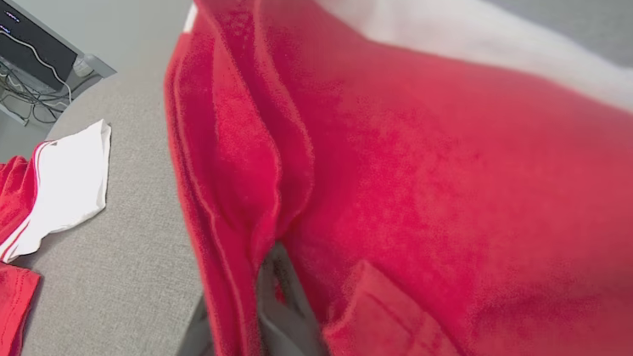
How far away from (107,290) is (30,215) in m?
0.157

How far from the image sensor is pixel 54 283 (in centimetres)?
31.2

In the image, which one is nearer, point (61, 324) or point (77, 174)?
point (61, 324)

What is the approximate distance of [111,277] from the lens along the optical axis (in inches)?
10.96

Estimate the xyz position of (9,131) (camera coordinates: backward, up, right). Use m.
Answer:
(-1.496, 0.188, -1.215)

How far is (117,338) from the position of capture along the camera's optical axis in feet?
0.805

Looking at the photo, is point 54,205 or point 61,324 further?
point 54,205

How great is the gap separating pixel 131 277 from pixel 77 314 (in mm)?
57

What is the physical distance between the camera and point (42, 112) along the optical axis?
1.377m

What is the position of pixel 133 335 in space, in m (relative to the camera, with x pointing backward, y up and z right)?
(-0.240, -0.096, -0.110)

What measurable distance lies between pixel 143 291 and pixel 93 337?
1.97 inches

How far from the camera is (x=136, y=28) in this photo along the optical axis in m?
0.783

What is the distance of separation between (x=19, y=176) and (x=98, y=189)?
0.122 metres

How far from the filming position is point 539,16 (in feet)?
0.748

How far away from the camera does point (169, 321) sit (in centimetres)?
23.0

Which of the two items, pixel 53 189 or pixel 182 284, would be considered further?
pixel 53 189

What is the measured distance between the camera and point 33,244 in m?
0.338
